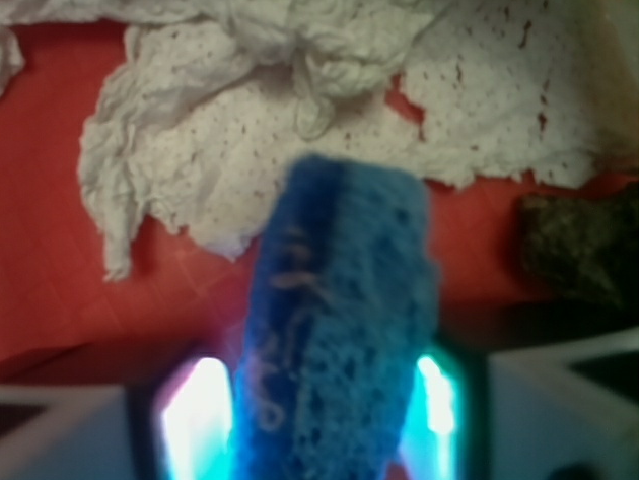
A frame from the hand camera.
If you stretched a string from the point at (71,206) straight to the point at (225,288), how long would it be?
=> Roughly 1.4 inches
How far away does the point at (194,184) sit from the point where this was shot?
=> Roughly 2.4 inches
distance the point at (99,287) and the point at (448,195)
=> Roughly 2.8 inches
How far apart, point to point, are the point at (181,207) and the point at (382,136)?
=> Roughly 1.6 inches
